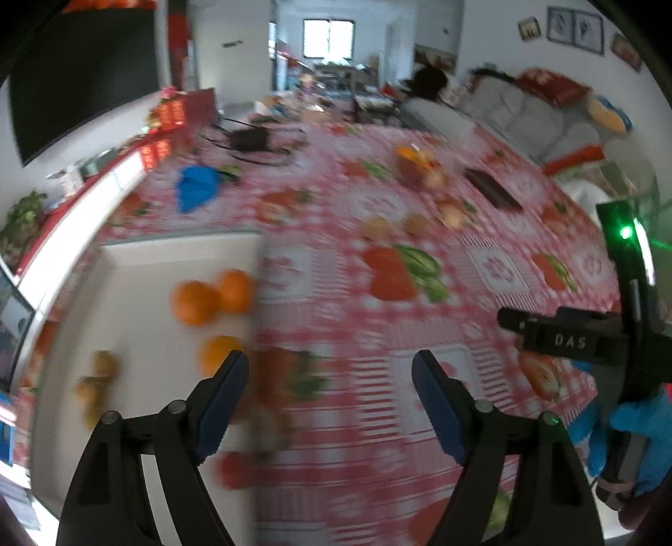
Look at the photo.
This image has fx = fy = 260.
the camera and the worktop at (420,319) less than 0.3 metres apart? Answer yes or no. -> yes
Checking: how far is the white tray at (139,269) from the spot at pixel (294,275)? Reply in plain English. -> About 0.178 metres apart.
Who's closer to the camera, the spot at pixel (454,211) or the white tray at (139,269)? Reply in plain English. -> The white tray at (139,269) is closer to the camera.
